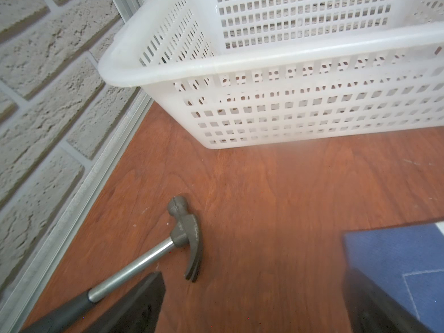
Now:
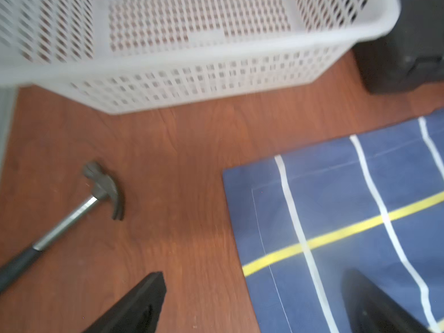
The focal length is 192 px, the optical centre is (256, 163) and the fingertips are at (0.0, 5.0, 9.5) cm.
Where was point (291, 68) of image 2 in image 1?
out of view
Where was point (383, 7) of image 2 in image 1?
out of view
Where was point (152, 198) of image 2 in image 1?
[239, 257]
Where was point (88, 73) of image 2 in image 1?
[198, 78]
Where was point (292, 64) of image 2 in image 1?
out of view
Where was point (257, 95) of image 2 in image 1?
[384, 135]
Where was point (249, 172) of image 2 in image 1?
[393, 243]
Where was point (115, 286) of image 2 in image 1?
out of view
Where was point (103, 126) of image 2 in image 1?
[198, 160]
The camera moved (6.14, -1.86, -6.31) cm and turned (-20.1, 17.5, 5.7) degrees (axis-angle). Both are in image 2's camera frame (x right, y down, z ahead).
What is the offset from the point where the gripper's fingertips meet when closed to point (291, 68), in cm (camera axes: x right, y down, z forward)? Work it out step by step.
Match in image 1: out of view, so can't triangulate
Depth by eye ≈ 22.1 cm
Right of the camera ≈ 4.0 cm
Down from the camera ≈ -10.2 cm
From the fingertips = (right, down, depth) − fingertips = (4.0, -10.2, 22.1) − (0.0, 5.0, 9.5) = (4.0, -15.2, 12.6) cm
Is that point where the fingertips would close? no
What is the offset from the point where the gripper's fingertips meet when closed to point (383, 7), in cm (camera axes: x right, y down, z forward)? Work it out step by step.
Match in image 1: out of view, so can't triangulate
Depth by eye ≈ 18.2 cm
Right of the camera ≈ 12.1 cm
Down from the camera ≈ -14.0 cm
From the fingertips = (right, down, depth) − fingertips = (12.1, -14.0, 18.2) − (0.0, 5.0, 9.5) = (12.1, -19.0, 8.7) cm
Is that point where the fingertips would close? no
